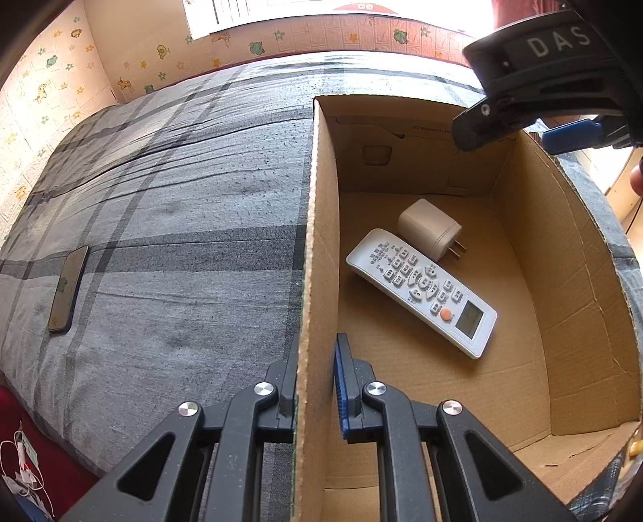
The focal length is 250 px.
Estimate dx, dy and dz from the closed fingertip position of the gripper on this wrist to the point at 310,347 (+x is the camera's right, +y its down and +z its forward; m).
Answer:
(-0.002, -0.012, -0.053)

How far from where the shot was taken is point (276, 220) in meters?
0.252

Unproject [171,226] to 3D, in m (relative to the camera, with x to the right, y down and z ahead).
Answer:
(-0.183, -0.065, 0.268)

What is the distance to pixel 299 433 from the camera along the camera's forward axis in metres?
0.062

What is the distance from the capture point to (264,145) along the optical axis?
0.331 meters

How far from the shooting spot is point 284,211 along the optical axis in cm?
25.6

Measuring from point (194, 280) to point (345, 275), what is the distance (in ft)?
0.479

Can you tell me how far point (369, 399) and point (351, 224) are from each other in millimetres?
187

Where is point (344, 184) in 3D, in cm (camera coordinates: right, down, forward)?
(3.0, -10.0, 25.2)

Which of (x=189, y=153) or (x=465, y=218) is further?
(x=189, y=153)

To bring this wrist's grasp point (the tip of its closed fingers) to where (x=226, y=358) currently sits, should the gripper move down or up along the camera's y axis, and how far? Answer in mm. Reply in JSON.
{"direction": "down", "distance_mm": 30}

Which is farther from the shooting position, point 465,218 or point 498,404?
point 465,218

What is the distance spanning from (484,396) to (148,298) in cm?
32.6

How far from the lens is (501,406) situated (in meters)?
0.140

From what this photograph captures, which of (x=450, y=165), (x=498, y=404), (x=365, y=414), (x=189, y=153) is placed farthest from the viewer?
(x=189, y=153)

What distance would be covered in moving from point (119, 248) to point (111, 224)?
0.261 feet

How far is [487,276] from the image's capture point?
19.7cm

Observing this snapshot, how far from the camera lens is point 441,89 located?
43.3 centimetres

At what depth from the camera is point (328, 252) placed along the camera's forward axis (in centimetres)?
11.5

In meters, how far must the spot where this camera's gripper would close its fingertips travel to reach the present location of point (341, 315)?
0.064

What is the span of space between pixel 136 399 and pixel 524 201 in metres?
0.426

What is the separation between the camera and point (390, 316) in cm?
18.8

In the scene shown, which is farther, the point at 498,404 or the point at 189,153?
the point at 189,153

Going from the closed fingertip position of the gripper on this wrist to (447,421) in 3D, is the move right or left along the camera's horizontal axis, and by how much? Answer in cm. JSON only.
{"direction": "right", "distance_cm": 4.0}

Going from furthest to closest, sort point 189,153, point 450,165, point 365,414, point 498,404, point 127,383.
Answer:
point 189,153, point 450,165, point 127,383, point 498,404, point 365,414

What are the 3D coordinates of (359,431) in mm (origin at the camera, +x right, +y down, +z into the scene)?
(13, 49, 66)

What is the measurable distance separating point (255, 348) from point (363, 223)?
0.152 m
